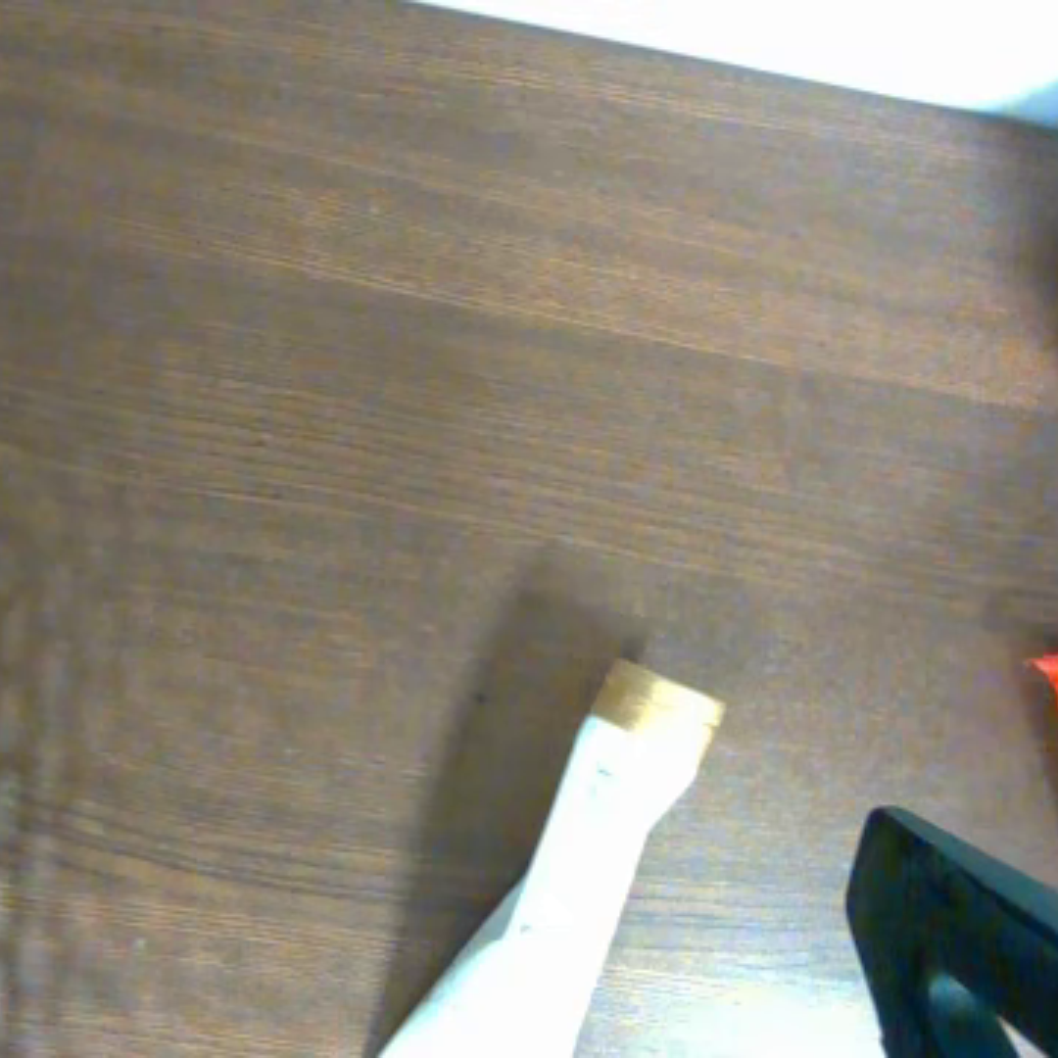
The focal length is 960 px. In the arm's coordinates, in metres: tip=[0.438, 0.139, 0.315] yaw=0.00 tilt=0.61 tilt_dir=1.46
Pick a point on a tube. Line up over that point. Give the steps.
Tube: pixel (506, 1003)
Going straight down, the gripper lands at: (327, 720)
Offset right in the picture ≈ 0.079 m
Offset up in the picture ≈ -0.119 m
Picture right, in the arm's axes = (cos(yaw), sin(yaw)) = (cos(0.00), sin(0.00)) = (1.000, 0.000)
Picture up, in the arm's axes = (-sin(yaw), cos(yaw)) = (0.000, 1.000)
Move = offset right * picture right + offset up * picture up = 0.079 * (1.000, 0.000) + (-0.119) * (0.000, 1.000) = (0.079, -0.119) m
New position = tip + move = (0.438, 0.139) + (0.079, -0.119) = (0.517, 0.020) m
Distance to move = sqrt(0.079^2 + (-0.119)^2) = 0.143 m
Lined up before moving (within 0.02 m)? 0.143 >= 0.02, so no
